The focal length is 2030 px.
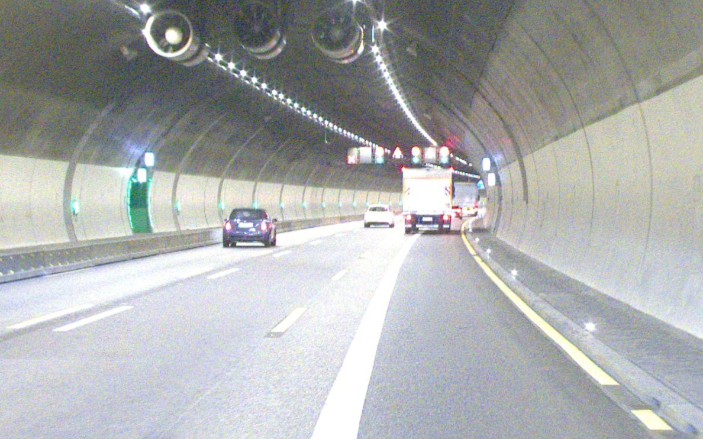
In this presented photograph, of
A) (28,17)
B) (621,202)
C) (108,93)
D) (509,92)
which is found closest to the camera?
(621,202)

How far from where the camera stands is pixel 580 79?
3953 cm

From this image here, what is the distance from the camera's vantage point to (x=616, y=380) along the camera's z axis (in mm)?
18275

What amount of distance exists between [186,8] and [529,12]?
80.3 ft

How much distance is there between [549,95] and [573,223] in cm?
327

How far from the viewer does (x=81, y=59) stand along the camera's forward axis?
63087mm

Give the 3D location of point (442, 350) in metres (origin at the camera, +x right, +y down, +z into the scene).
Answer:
(0.99, 1.41, 21.95)

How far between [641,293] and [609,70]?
4936 millimetres

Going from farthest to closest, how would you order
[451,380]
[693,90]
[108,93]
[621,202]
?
[108,93] → [621,202] → [693,90] → [451,380]

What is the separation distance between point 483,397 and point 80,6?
133 feet

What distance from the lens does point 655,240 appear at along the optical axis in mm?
30595

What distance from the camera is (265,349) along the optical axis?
21.7 m

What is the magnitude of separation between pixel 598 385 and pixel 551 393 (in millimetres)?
952

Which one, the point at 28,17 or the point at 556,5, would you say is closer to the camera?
the point at 556,5

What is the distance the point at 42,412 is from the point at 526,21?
27222 mm

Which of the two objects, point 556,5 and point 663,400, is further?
point 556,5

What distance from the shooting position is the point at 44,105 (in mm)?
63741

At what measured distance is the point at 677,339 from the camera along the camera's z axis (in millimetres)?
21923

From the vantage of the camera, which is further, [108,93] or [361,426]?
[108,93]

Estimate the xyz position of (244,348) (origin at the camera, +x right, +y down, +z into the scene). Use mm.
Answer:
(-1152, 1380, 21939)

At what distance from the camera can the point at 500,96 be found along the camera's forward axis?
66.2 metres

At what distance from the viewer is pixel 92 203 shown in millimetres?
78090

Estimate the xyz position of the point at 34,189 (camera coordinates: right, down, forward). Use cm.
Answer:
(-1044, -97, 6732)
